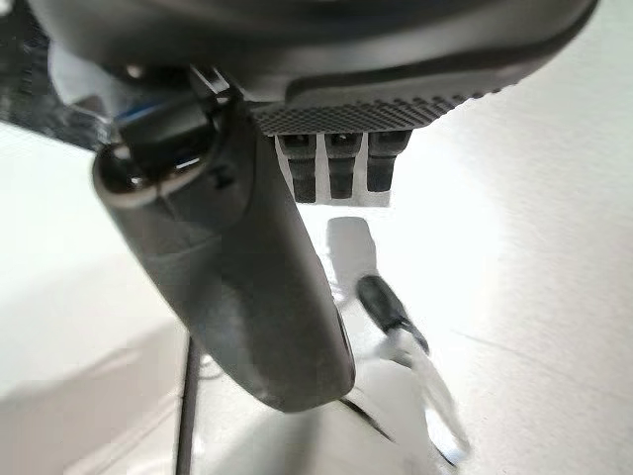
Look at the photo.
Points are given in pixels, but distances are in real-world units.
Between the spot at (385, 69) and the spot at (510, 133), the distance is 69.5 centimetres.
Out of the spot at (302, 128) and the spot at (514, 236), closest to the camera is the spot at (302, 128).
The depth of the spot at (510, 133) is 60.0 centimetres.
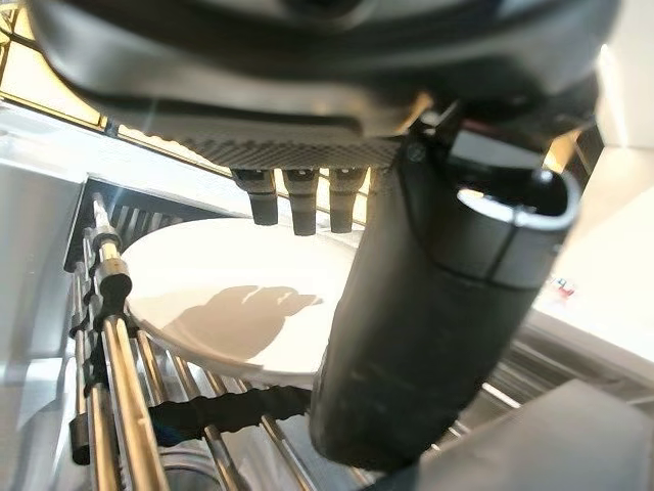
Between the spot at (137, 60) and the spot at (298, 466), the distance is 16.4 centimetres.
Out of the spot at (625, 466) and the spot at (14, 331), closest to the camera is the spot at (625, 466).
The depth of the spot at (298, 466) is 14.7 centimetres.
